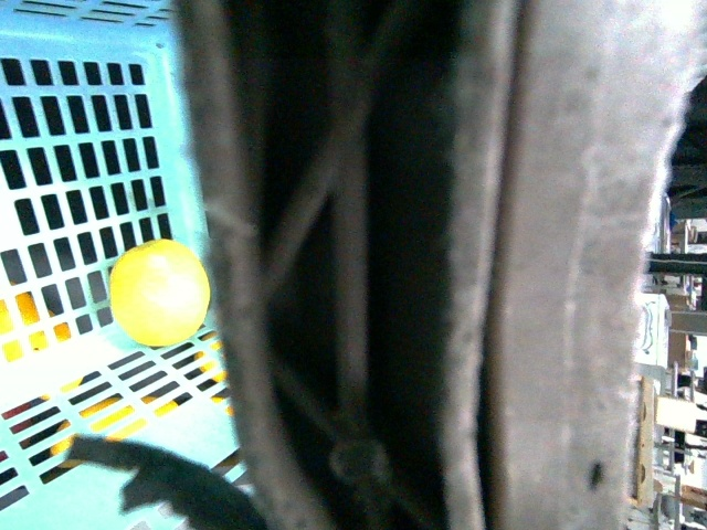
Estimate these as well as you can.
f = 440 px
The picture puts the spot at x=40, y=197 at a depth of 26.1 centimetres.
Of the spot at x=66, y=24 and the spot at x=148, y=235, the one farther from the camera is the spot at x=148, y=235.
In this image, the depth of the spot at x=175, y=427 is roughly 26.6 centimetres.
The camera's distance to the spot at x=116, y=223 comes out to 30.3 centimetres.
